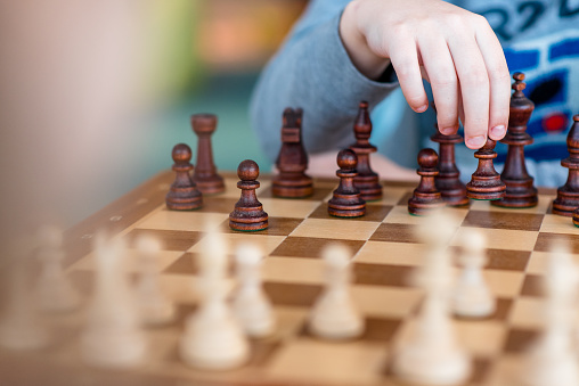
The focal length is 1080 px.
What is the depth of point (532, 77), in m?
0.920
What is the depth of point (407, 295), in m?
0.570
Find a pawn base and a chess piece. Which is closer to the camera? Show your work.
Pawn base: at (347, 206), depth ≈ 70.9 cm
Chess piece: at (213, 317), depth ≈ 52.0 cm
Compare the depths: 52.0 < 70.9
Closer to the camera: chess piece
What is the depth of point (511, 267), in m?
0.605
